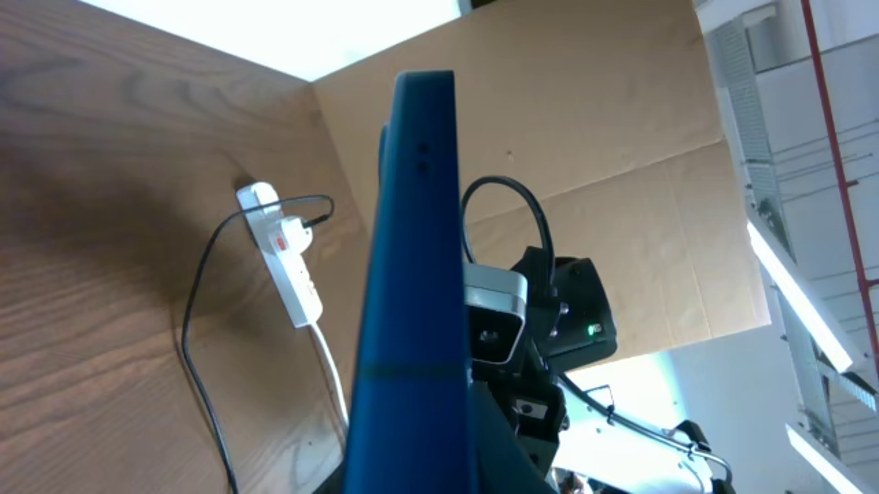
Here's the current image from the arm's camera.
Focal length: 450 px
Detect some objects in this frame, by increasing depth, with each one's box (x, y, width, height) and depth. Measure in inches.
white power strip: [236, 183, 113, 244], 23.0 in
white plug adapter: [269, 217, 44, 37], 23.2 in
brown cardboard sheet: [315, 0, 407, 229], 35.9 in
brown cardboard sheet: [468, 143, 301, 215], 37.3 in

